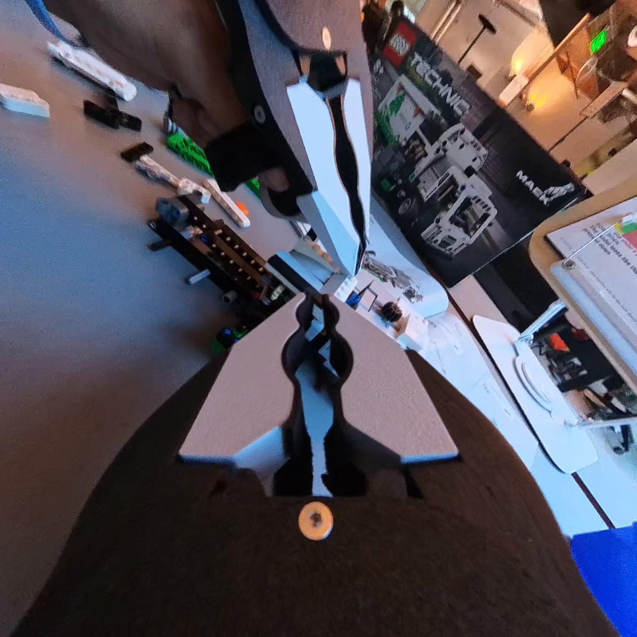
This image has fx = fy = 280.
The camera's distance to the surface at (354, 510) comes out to 0.050 metres.
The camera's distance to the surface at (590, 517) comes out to 0.303 metres.
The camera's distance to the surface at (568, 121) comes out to 4.966 metres.
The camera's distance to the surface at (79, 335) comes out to 0.142 metres.
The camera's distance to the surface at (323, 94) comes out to 0.155 metres.
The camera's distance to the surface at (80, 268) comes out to 0.161 metres.
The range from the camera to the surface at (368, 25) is 3.009 metres.
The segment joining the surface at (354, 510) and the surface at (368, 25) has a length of 4.280 metres.
